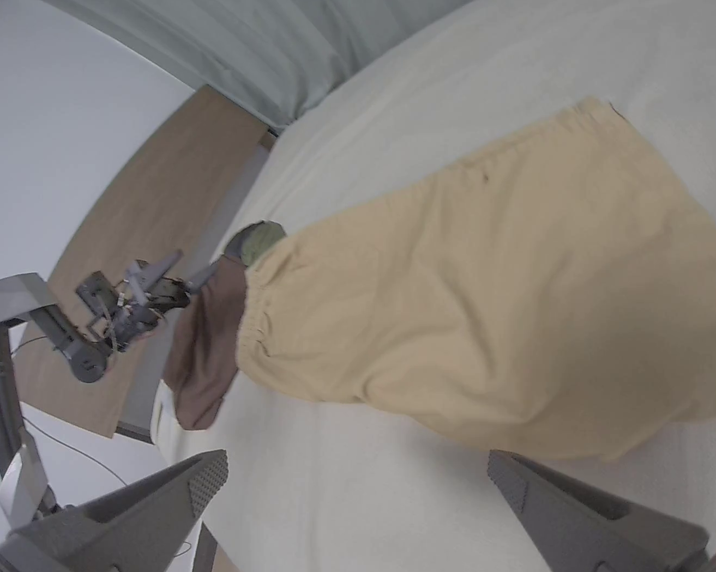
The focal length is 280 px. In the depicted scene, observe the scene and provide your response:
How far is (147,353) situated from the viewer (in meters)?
0.795

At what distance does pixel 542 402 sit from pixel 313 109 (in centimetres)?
139.9

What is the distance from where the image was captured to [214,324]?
501 mm

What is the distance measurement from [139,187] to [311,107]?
32.54 inches

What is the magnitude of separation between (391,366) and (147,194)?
3.745 ft

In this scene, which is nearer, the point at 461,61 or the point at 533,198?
the point at 533,198

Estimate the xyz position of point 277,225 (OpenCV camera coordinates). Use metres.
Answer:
(-0.175, -0.133, 0.603)

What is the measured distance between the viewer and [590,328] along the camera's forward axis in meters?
0.139

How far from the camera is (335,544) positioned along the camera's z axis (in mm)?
171

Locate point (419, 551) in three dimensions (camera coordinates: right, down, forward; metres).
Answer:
(0.041, 0.170, 0.134)

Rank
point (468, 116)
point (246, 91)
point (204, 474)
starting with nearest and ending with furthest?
point (204, 474) < point (468, 116) < point (246, 91)

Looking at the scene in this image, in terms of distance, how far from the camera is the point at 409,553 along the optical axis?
0.448ft

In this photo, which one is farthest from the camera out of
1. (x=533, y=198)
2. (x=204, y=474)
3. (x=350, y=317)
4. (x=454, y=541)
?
(x=350, y=317)

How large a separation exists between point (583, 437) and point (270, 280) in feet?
1.225

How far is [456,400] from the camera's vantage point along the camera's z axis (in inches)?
6.32

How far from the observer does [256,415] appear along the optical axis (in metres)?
0.335

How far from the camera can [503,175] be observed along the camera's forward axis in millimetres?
240

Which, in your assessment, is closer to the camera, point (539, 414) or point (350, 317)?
point (539, 414)

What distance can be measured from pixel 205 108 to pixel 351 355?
1.437m

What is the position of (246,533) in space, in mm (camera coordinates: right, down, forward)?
(-128, 277, 236)

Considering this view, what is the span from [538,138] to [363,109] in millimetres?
527

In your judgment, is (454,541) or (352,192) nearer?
(454,541)

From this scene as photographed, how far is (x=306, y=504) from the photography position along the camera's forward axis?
21.1 cm
